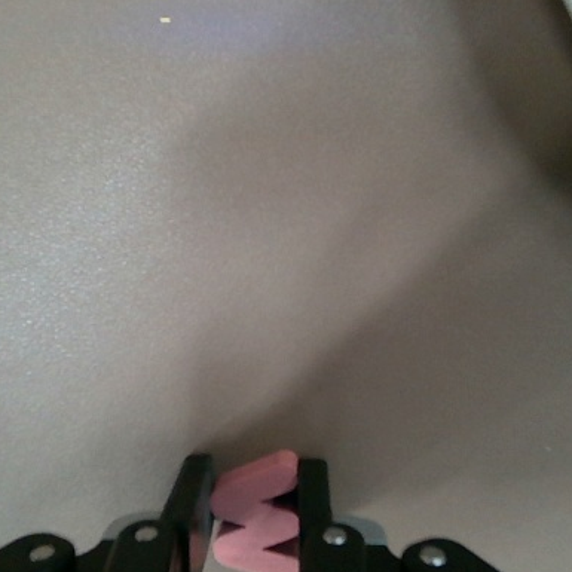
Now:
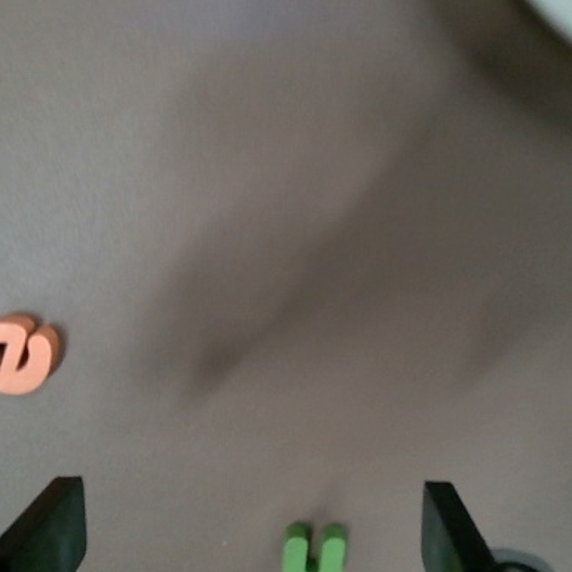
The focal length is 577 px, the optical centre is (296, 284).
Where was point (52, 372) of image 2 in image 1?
out of view
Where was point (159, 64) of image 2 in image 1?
[126, 119]
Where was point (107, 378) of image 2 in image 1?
[23, 496]
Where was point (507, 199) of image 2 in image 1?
[559, 333]
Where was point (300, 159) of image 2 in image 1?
[293, 255]
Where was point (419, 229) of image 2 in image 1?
[439, 359]
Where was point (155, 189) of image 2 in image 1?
[105, 272]
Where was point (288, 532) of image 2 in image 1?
out of view
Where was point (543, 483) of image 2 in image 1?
out of view
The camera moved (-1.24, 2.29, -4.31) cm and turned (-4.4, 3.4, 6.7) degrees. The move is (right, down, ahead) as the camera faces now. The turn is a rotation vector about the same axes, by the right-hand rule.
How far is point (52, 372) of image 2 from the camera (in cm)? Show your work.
In image 1: out of view, so can't triangulate
Depth ~ 19.8 cm
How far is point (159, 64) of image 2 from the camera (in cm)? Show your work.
In image 1: (126, 119)
Lens distortion: small
Without the rotation = (126, 119) rotated by (4.4, -3.4, -6.7) degrees = (62, 90)
Disparity in x = 62 - 159 = -97 px
Pixels from centre = 62 - 296 = -234 px
Depth = (focal length * move right - pixels from centre * move ahead) / disparity = (577 * (-1.24) - (-234) * (-4.31)) / (-97) = (-715.48 - 1008.54) / (-97) = -1724.02 / (-97) = 17.8 cm
